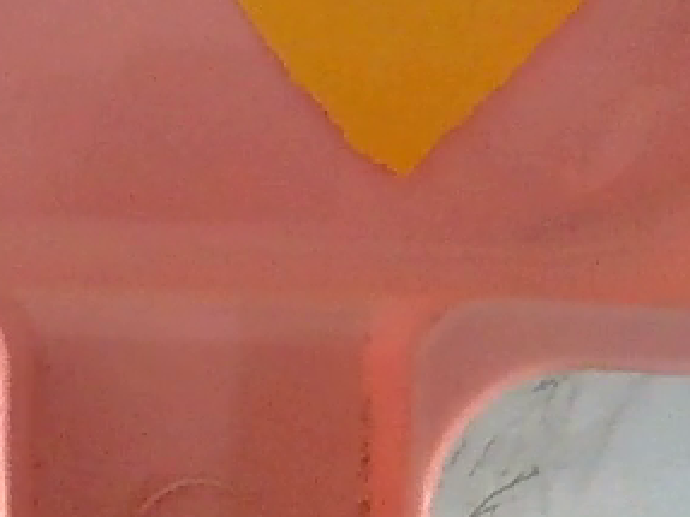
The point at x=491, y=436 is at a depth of 0.140 meters.
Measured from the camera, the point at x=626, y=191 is 0.097 meters away.
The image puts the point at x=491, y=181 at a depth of 0.097 meters.
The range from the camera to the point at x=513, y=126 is 0.097 meters.
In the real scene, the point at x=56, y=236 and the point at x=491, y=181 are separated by 0.043 meters, point to point.
